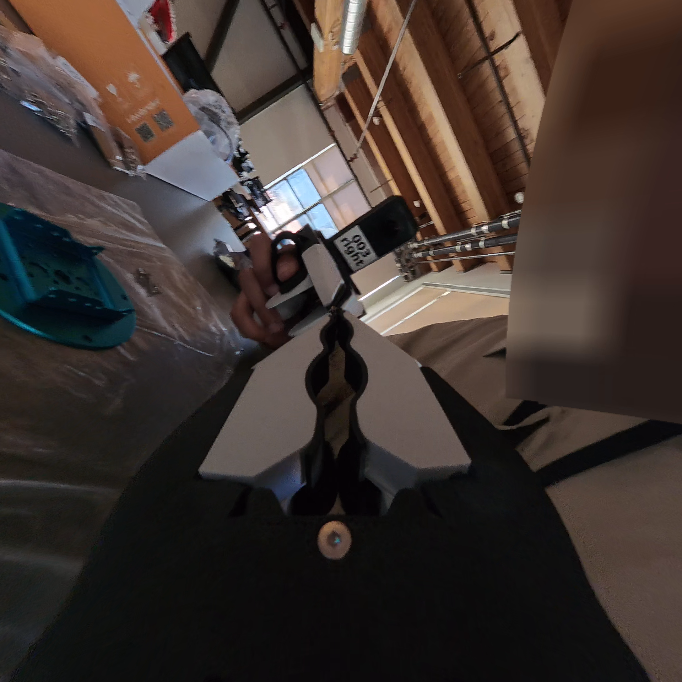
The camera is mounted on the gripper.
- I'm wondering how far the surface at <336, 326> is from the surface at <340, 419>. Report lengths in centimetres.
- Approx. 28.4 cm.
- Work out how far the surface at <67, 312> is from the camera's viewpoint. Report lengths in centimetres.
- Approx. 13.3 cm.
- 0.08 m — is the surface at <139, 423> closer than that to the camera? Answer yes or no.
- No.
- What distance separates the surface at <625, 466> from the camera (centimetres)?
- Approx. 20.8 cm.
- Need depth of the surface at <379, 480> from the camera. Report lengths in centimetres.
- Approx. 7.2 cm.
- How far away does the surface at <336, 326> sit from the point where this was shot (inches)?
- Approx. 5.0 in.
